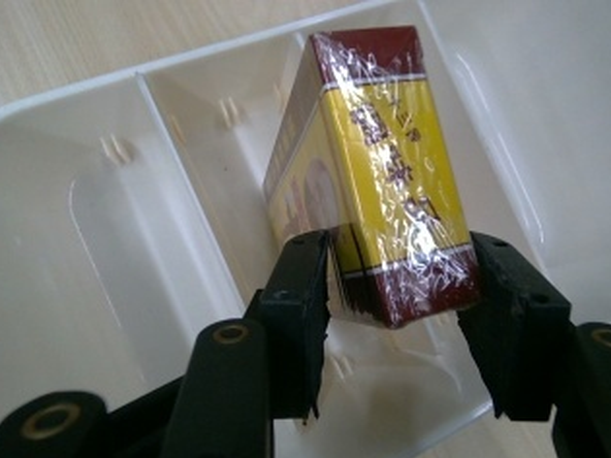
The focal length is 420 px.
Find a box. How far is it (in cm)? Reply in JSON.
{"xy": [359, 181], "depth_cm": 7.7}
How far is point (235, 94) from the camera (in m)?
0.181
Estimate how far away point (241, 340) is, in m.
0.066
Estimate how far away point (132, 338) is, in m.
0.178
